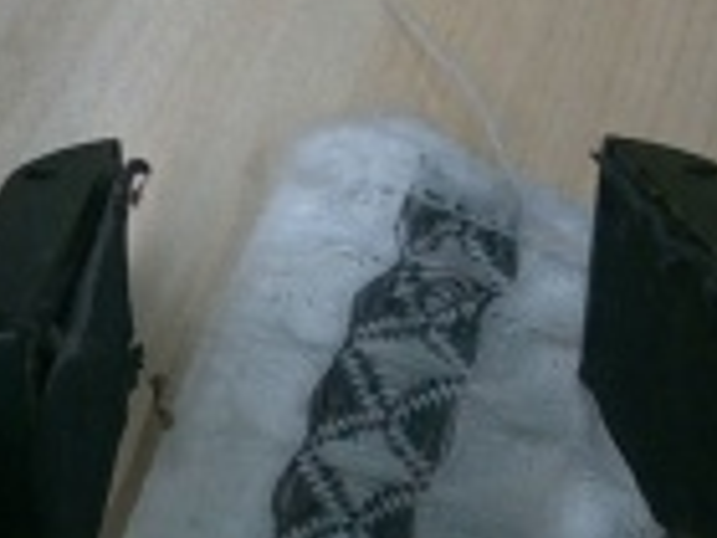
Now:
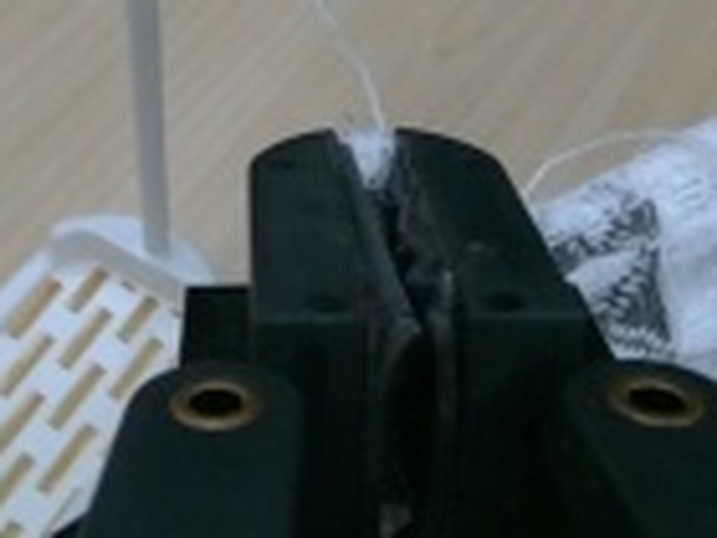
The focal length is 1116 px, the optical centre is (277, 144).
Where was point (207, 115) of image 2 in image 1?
out of view
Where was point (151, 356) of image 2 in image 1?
out of view
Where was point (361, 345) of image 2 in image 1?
on the gripper
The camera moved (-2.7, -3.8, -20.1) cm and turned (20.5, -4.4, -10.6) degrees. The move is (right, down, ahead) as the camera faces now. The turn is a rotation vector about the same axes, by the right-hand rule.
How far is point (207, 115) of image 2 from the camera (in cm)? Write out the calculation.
Match in image 1: out of view, so can't triangulate
Estimated depth: about 39.0 cm
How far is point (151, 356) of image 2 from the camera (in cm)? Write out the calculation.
Match in image 1: out of view, so can't triangulate
Estimated depth: about 31.4 cm
